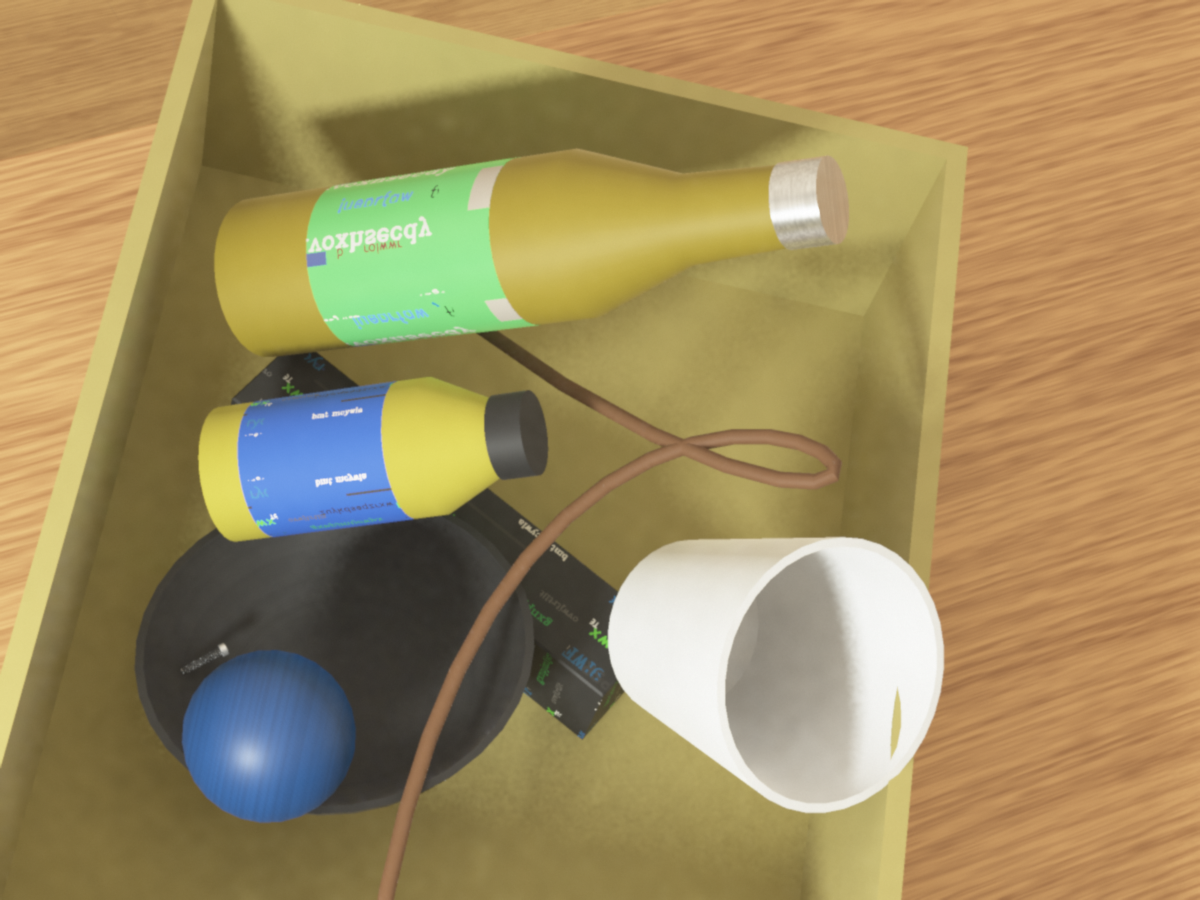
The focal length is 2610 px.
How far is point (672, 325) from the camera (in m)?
1.084
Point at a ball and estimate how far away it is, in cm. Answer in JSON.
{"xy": [268, 736], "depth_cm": 83.4}
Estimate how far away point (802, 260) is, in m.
1.075
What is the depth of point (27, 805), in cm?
93.5
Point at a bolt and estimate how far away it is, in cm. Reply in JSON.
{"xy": [205, 658], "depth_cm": 93.1}
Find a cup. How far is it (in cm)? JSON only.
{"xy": [783, 660], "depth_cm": 93.2}
